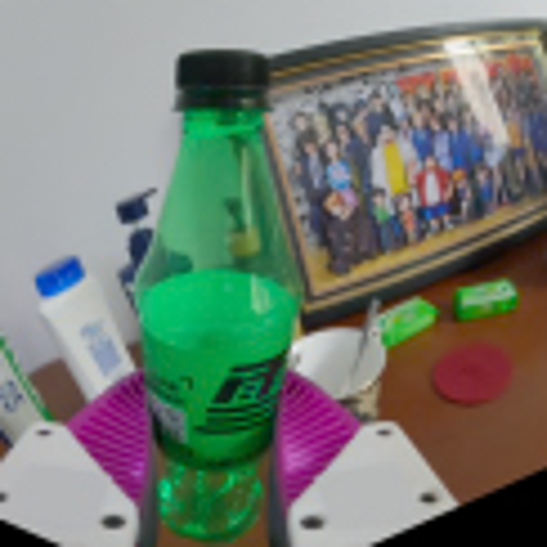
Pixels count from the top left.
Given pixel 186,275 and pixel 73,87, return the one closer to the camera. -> Pixel 186,275.
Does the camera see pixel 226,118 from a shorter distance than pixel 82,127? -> Yes.
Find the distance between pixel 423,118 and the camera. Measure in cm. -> 49.3 centimeters.
